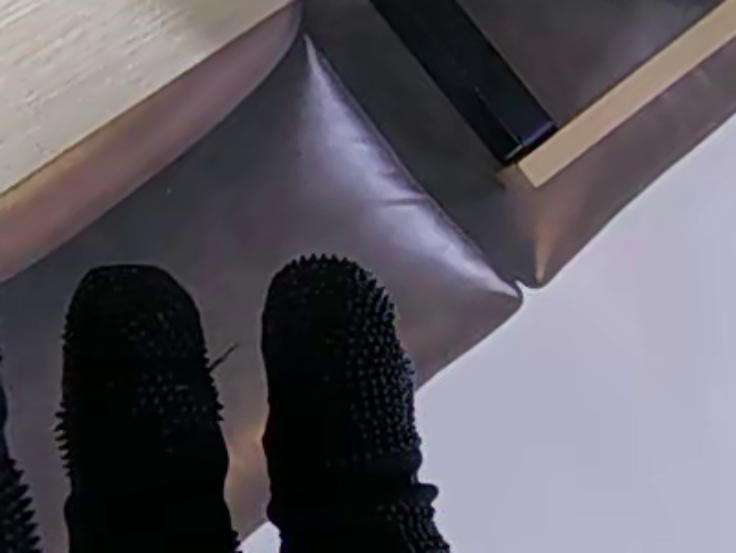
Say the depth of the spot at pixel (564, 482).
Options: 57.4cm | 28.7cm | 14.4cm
57.4cm

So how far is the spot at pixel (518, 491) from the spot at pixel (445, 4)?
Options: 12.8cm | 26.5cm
26.5cm

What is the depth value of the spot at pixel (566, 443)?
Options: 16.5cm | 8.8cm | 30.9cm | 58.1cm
58.1cm

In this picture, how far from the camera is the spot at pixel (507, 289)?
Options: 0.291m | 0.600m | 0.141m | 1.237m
0.600m

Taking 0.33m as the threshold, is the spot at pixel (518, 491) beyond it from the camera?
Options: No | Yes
Yes

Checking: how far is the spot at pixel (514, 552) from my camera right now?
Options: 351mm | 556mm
556mm

